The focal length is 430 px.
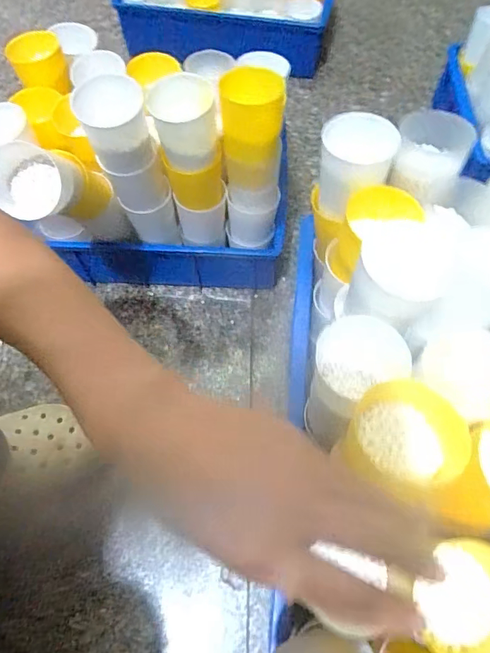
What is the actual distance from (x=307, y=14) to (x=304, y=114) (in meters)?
0.168

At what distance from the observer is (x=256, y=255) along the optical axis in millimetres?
567

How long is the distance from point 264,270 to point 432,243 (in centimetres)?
33.0

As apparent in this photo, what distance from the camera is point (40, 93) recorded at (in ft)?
1.620

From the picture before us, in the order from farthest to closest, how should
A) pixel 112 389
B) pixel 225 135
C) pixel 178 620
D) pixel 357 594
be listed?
1. pixel 178 620
2. pixel 225 135
3. pixel 112 389
4. pixel 357 594

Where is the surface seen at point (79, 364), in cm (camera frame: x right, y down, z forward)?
(-8.3, 1.9, 21.4)

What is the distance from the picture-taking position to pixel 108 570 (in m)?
0.492

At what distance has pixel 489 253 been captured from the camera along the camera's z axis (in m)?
0.308

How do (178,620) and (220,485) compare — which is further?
(178,620)

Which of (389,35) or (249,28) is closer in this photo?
(249,28)

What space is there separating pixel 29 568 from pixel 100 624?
101 millimetres

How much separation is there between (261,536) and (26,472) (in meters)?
0.431

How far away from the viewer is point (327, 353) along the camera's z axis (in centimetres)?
33.5

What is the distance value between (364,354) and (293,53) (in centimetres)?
72.6

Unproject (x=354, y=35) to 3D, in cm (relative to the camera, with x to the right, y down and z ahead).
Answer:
(23.3, -61.8, 90.8)

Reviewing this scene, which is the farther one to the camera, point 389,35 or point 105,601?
point 389,35

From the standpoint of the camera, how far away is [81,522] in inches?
19.79

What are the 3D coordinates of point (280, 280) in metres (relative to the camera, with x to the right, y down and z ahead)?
(0.055, -0.071, 0.656)

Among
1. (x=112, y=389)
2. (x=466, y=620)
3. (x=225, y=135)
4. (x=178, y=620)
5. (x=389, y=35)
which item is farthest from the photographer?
(x=389, y=35)

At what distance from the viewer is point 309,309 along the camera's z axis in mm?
465

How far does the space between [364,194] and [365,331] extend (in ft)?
0.385

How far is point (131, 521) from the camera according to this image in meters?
0.508

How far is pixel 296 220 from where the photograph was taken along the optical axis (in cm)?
68.6
